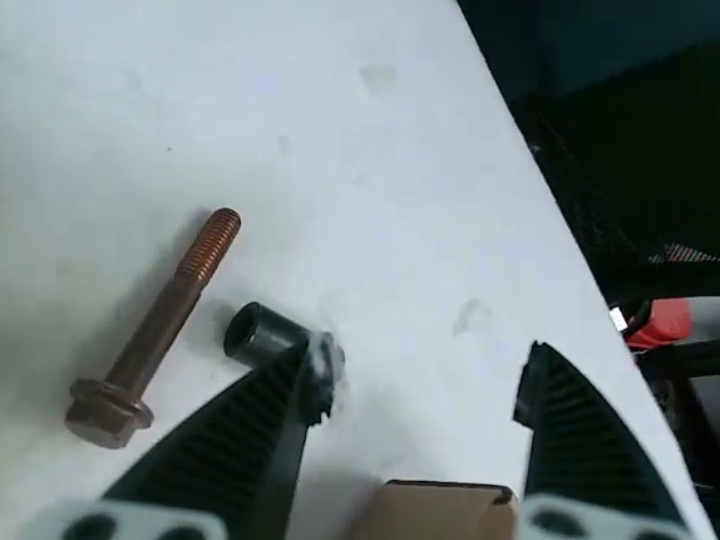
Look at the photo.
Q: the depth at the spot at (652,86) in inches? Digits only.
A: 16.8
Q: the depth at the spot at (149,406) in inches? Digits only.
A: 6.2
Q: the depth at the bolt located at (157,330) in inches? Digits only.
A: 6.1
